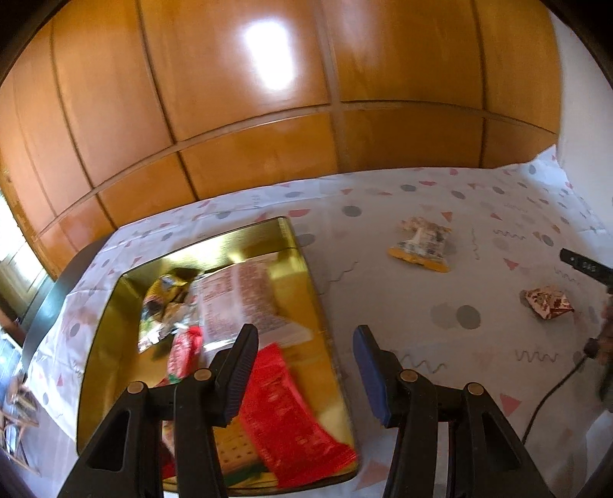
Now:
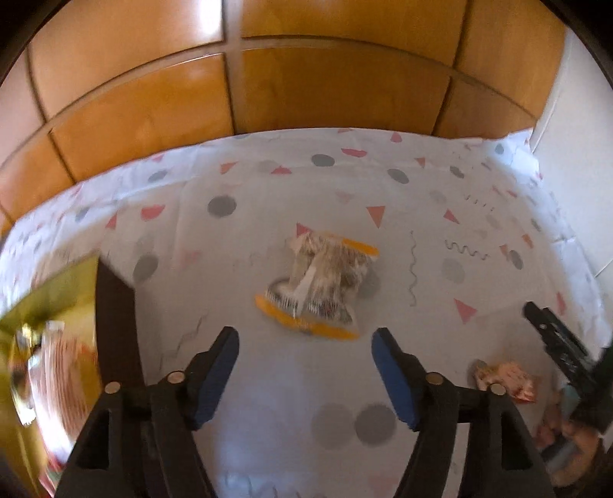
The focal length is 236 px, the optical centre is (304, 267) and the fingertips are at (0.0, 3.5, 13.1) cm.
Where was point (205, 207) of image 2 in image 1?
[341, 211]
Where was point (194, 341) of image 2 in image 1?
[351, 274]
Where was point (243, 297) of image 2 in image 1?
[379, 250]
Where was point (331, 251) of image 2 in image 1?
[427, 224]
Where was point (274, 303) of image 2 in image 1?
[401, 249]
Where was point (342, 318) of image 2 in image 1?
[440, 258]
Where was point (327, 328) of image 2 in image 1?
[433, 262]
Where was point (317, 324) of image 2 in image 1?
[426, 259]
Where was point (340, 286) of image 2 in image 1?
[436, 237]
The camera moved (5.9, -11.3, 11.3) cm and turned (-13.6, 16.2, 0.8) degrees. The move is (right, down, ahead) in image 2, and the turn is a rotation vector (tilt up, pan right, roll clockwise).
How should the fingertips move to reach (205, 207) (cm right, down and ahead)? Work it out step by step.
In image 1: (341, 211)
Lens distortion: too large to triangulate
Depth ≈ 22.8 cm
Right of the camera ≈ -10.4 cm
Down from the camera ≈ -6.3 cm
Offset = (right, down, depth) − fingertips = (-10.4, -6.3, 22.8) − (0.0, 3.5, 13.1) = (-10.4, -9.8, 9.7) cm
Is that point where the fingertips would close? no
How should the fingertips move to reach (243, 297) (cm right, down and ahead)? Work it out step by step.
In image 1: (379, 250)
Lens distortion: small
Corrected for the turn = (379, 250) rotated by (13.6, -16.2, -0.8) degrees = (311, 193)
Disparity in y = 193 − 297 = -104 px
Pixels from centre = 193 − 267 = -74 px
Depth = (focal length × move down − pixels from centre × move ahead) / disparity = (236 × (-11.3) − (-74) × 11.3) / (-104) = (-2666.8 − (-836.2)) / (-104) = -1830.6 / (-104) = 17.6 cm
Right of the camera ≈ -4.7 cm
Down from the camera ≈ 2.3 cm
Offset = (right, down, depth) − fingertips = (-4.7, 2.3, 17.6) − (0.0, 3.5, 13.1) = (-4.7, -1.2, 4.5) cm
Is that point where the fingertips would close? no
